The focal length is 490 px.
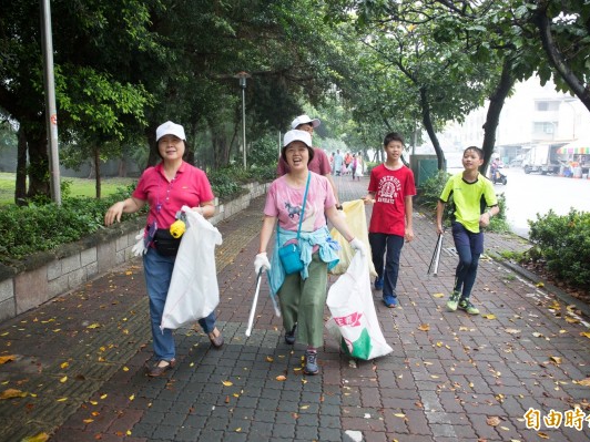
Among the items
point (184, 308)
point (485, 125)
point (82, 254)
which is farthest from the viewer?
point (485, 125)

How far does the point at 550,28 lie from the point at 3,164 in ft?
145

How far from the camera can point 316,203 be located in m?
3.91

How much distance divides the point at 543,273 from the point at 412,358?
387 centimetres

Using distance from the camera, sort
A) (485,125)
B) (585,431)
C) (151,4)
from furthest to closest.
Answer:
(485,125) → (151,4) → (585,431)

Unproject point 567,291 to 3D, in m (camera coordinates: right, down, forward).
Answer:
(3.35, 0.87, 6.12)

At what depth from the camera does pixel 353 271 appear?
13.1 feet

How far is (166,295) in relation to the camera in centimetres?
380

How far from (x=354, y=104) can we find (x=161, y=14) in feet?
29.6

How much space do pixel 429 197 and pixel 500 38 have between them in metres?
9.28

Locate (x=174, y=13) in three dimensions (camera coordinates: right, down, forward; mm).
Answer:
(-2492, -4294, 10205)

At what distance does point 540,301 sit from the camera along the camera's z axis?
5.80 m

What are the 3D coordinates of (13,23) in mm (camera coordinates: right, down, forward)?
(-4563, -3203, 7975)

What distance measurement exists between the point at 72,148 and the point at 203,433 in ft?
46.8

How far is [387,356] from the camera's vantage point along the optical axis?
4.23m

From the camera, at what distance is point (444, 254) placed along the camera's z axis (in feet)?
27.9

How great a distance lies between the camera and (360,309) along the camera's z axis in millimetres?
3985

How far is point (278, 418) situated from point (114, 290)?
3485mm

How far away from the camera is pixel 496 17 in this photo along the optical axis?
5.67 m

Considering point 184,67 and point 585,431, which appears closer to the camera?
point 585,431

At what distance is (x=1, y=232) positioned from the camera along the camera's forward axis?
17.1 feet

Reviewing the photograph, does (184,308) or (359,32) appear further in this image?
(359,32)

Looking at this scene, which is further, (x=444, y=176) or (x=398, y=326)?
(x=444, y=176)
